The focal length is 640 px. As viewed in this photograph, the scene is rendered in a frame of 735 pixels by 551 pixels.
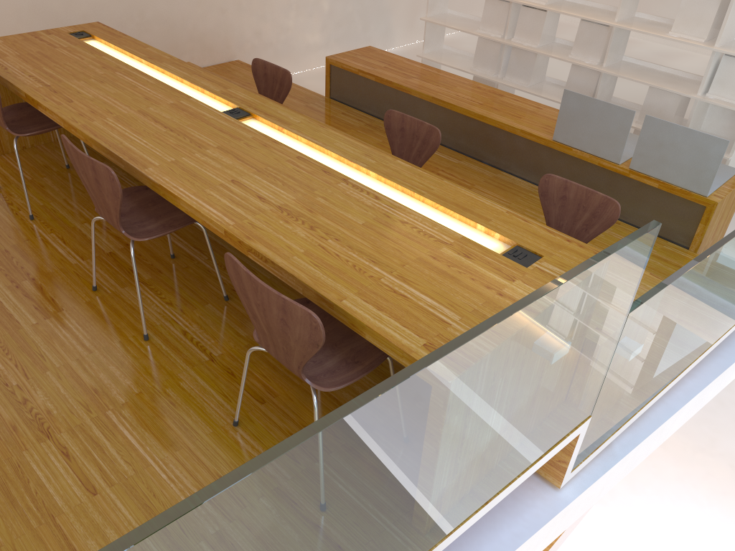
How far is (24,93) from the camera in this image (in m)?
2.74

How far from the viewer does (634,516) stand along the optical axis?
4.90m

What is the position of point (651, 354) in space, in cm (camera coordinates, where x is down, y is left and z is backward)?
(29, -104, -233)

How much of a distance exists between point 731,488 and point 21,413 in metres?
5.27

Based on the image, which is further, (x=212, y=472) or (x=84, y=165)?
(x=84, y=165)

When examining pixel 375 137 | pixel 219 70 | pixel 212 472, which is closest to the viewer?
pixel 212 472

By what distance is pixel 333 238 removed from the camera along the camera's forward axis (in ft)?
6.23

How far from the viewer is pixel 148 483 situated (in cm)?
188

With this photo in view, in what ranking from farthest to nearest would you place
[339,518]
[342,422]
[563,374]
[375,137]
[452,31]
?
[452,31]
[375,137]
[563,374]
[339,518]
[342,422]

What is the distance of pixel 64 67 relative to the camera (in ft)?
9.82

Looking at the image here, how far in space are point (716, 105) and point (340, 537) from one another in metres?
4.56

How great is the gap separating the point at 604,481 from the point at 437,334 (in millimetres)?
1438

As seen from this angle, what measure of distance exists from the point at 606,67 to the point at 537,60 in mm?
638

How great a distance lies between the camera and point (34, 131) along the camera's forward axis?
295 centimetres

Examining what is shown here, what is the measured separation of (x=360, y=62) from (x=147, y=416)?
381 centimetres

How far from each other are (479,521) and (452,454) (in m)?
0.84

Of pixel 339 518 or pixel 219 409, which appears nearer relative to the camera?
pixel 339 518

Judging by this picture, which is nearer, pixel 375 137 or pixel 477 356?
pixel 477 356

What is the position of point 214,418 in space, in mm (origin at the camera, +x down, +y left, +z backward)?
(471, 504, -2092)

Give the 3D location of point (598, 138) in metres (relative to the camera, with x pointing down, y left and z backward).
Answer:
(-0.82, -1.38, -3.82)

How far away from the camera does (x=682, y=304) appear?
2289 millimetres

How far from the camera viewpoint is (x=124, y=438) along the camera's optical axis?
2.01 metres

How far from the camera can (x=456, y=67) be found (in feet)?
18.7
